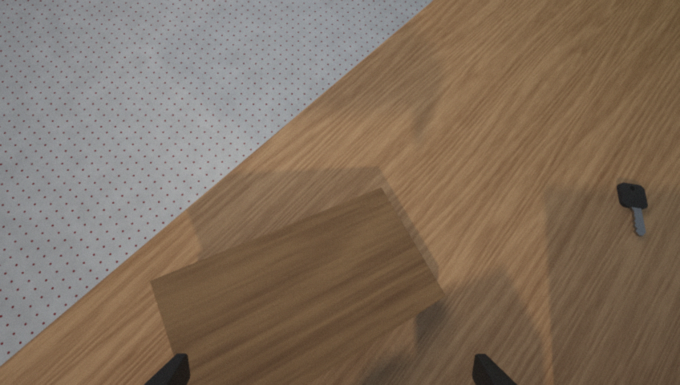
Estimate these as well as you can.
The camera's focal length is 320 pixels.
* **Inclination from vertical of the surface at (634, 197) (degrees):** 90
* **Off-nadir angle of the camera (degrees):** 21
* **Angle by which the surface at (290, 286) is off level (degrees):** 12
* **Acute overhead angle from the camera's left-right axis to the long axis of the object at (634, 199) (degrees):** 82
